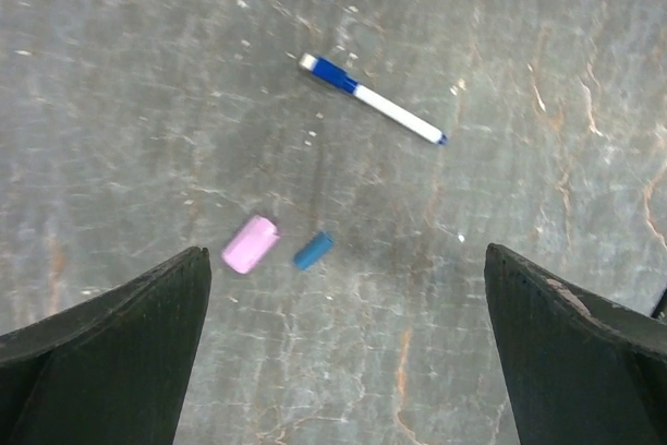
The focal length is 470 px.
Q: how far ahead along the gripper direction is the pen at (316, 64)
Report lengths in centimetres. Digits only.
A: 18.7
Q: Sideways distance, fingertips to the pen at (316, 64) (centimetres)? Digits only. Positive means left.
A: 2.0
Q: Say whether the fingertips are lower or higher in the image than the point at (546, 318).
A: higher
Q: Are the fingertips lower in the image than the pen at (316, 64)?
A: yes
